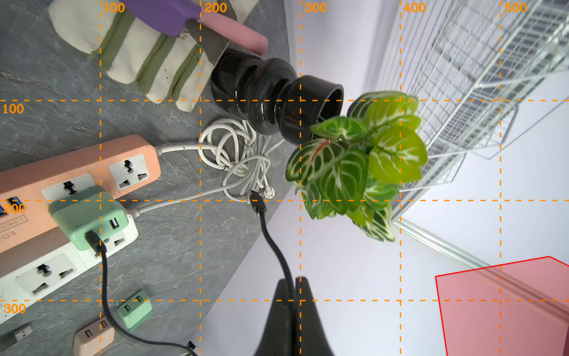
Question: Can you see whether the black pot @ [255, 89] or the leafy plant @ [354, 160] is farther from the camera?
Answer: The black pot

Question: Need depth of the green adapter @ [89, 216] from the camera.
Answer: About 6.9 inches

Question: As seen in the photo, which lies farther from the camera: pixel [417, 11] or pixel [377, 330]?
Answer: Pixel [377, 330]

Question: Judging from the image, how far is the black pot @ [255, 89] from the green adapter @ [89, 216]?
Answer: About 8.3 inches

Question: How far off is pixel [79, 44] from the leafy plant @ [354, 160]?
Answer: About 9.7 inches

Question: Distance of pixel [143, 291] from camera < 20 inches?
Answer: Yes

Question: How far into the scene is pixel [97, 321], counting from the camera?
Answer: About 11.9 inches

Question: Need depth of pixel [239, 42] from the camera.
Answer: About 10.6 inches

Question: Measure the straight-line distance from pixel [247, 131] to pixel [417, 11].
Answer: About 13.2 inches

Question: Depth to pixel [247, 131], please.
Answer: About 16.0 inches

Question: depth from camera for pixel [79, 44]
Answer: About 6.5 inches

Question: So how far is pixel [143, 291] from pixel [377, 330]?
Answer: About 26.5 inches

